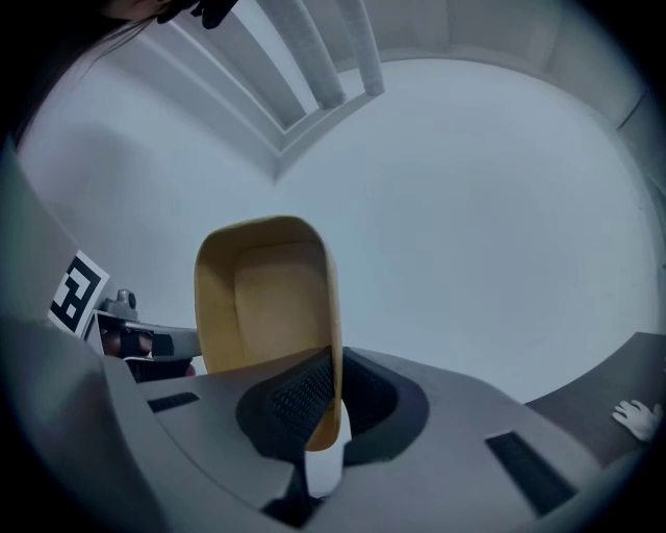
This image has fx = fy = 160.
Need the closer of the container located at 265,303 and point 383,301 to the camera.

the container located at 265,303

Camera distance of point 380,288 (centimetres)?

roughly 42.5 cm

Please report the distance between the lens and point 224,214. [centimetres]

roughly 43.5 cm

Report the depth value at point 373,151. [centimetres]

roughly 51.3 cm

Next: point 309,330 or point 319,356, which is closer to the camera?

point 319,356

